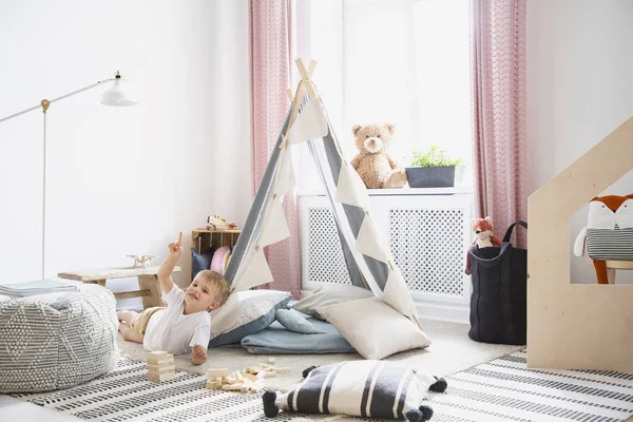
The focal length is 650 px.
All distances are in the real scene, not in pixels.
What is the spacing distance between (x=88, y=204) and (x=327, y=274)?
156cm

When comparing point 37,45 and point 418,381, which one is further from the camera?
point 37,45

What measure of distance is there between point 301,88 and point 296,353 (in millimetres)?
1242

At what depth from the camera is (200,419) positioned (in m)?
1.96

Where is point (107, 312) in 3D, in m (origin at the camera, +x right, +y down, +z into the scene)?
(-0.81, 0.39, 2.50)

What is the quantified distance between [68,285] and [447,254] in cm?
207

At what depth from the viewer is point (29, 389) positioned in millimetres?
2240

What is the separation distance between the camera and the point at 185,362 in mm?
2705

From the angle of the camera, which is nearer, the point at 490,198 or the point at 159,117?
the point at 490,198

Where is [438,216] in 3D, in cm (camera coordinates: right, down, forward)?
(70, 3, 372)

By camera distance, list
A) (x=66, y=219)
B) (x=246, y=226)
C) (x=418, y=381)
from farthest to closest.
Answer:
(x=66, y=219), (x=246, y=226), (x=418, y=381)

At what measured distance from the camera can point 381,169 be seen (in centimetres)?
408

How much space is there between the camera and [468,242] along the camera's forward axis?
3582mm

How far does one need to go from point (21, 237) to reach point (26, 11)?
124cm

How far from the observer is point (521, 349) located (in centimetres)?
292

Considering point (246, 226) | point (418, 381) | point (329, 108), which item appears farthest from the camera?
point (329, 108)

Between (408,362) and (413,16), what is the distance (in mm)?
2544

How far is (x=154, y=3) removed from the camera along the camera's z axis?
4246mm

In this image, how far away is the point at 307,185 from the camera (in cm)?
457

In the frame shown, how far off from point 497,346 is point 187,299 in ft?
4.67

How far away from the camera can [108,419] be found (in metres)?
1.96

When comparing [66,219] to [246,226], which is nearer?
[246,226]

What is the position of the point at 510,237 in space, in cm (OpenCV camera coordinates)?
(98, 14, 329)
